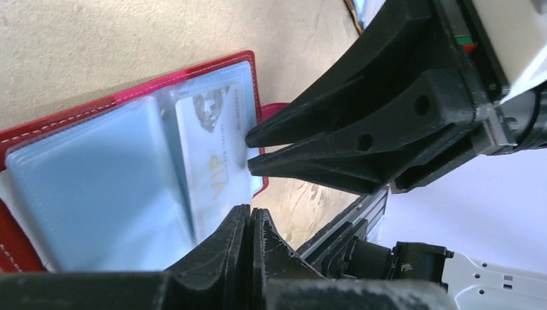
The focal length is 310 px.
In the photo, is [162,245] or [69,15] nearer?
[69,15]

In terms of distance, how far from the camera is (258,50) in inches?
8.31

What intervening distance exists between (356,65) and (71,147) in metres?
0.128

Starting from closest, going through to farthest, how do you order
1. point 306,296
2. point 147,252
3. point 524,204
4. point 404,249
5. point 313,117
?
point 306,296 < point 147,252 < point 313,117 < point 404,249 < point 524,204

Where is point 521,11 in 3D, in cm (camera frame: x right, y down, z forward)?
(8.6, -5.0, 10.8)

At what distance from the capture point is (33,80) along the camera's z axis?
10.4cm

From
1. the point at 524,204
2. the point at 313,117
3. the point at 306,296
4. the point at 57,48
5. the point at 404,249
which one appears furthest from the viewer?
the point at 524,204

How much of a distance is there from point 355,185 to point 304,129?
0.048 meters

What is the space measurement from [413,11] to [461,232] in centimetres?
69.1

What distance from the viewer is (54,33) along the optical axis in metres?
0.107

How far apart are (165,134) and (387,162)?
4.73 inches

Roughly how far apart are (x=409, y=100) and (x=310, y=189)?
0.223 m

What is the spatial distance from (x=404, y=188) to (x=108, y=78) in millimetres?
165

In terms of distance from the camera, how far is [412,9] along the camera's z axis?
5.01 inches

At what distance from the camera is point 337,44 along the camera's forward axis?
329 millimetres

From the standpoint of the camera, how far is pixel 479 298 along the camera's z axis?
0.380 meters

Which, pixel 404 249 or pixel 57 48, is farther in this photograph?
pixel 404 249

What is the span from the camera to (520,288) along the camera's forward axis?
1.187 feet

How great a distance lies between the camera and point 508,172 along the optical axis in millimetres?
612

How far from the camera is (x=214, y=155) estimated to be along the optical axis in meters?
0.175

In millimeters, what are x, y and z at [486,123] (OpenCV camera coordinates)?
(82, -12, 119)

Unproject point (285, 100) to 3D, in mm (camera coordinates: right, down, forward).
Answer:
(10, -45, 256)

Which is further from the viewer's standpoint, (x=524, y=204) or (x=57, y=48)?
(x=524, y=204)
